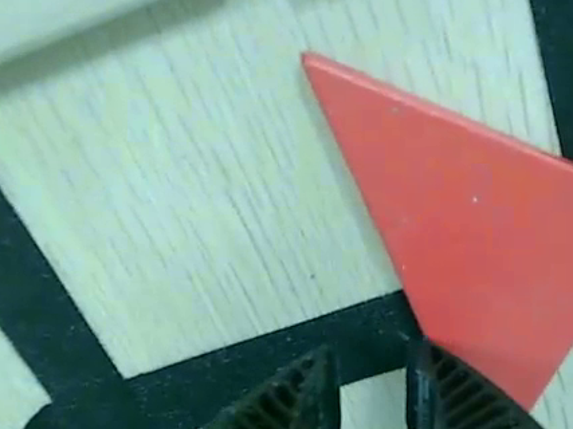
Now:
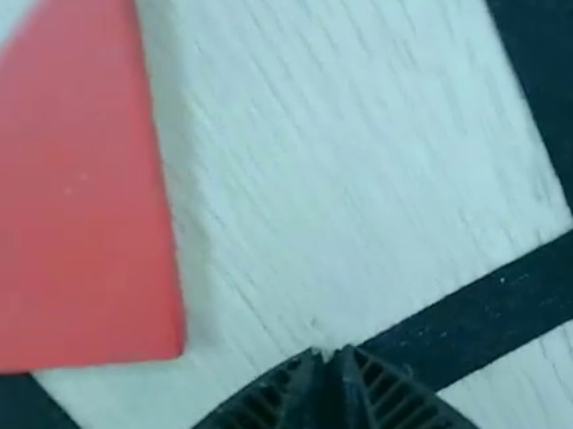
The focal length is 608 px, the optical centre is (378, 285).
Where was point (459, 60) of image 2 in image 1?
[494, 56]
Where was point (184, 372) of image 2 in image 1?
[191, 297]
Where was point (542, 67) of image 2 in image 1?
out of view
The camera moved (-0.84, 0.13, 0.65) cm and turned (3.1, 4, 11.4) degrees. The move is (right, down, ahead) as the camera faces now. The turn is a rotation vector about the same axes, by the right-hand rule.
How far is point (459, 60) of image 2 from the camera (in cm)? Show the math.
In image 1: (494, 56)
Lens distortion: small
With the camera's turn undone = (494, 56) rotated by (-3.1, -4, -11.4) degrees = (406, 81)
Shift in x = 406 - 459 = -53 px
Pixels from centre = 406 - 378 = 28 px
Depth = (focal length · move right - pixels from centre · move ahead) / shift = (608 · (-0.84) - 28 · 0.65) / (-53) = (-510.72 - 18.2) / (-53) = -528.92 / (-53) = 10.0 cm
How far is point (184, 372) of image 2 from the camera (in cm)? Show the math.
In image 1: (191, 297)
Lens distortion: small
With the camera's turn undone = (191, 297) rotated by (-3.1, -4, -11.4) degrees = (152, 373)
Shift in x = 152 - 184 = -32 px
Pixels from centre = 152 - 378 = -226 px
Depth = (focal length · move right - pixels from centre · move ahead) / shift = (608 · (-0.84) - (-226) · 0.65) / (-32) = (-510.72 - (-146.9)) / (-32) = -363.82 / (-32) = 11.4 cm
